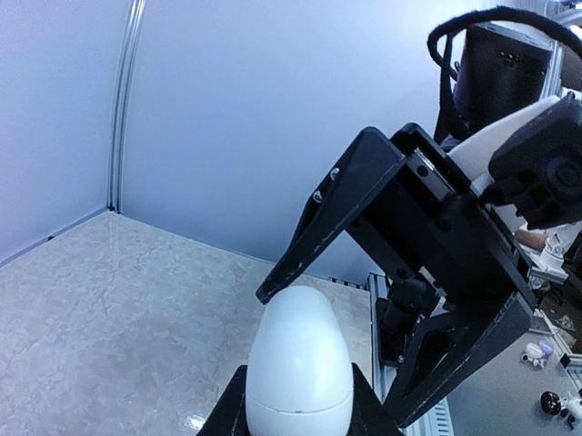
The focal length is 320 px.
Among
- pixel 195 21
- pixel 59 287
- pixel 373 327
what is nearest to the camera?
pixel 59 287

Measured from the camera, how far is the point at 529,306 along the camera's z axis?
0.114m

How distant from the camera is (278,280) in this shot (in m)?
0.120

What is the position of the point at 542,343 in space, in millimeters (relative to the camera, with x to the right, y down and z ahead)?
(593, 297, 558)

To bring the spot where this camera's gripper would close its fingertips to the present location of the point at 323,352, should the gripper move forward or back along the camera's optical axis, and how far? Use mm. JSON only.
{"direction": "back", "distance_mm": 26}

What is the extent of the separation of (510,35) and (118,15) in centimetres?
83.5

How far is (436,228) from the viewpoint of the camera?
0.138 meters

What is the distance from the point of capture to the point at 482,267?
0.129 m

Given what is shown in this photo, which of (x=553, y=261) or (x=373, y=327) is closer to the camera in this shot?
(x=373, y=327)

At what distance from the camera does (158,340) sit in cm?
43.2

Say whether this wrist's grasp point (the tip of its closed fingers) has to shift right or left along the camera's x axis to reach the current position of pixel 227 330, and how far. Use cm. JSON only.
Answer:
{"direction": "left", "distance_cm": 10.5}

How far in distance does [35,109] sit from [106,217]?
1.108 ft

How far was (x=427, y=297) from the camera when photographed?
487 mm

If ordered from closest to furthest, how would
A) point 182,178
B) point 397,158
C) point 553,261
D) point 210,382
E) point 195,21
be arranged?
point 397,158, point 210,382, point 195,21, point 182,178, point 553,261

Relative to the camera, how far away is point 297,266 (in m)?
0.117

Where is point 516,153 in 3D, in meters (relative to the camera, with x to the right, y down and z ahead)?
(0.073, -0.021, 0.086)

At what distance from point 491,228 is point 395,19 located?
63.9cm

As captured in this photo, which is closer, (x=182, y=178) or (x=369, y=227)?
(x=369, y=227)

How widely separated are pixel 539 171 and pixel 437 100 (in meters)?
0.634

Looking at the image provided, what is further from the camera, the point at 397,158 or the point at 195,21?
the point at 195,21

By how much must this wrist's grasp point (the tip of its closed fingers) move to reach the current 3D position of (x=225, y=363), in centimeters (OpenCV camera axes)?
(-9.8, 15.9, 33.2)

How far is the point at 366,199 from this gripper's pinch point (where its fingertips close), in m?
0.066

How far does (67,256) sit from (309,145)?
57.5 centimetres

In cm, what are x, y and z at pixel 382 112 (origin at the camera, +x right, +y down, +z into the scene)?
(19.5, -23.0, 65.2)

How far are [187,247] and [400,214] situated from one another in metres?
0.627

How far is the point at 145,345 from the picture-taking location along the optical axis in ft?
1.352

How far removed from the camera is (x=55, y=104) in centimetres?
53.0
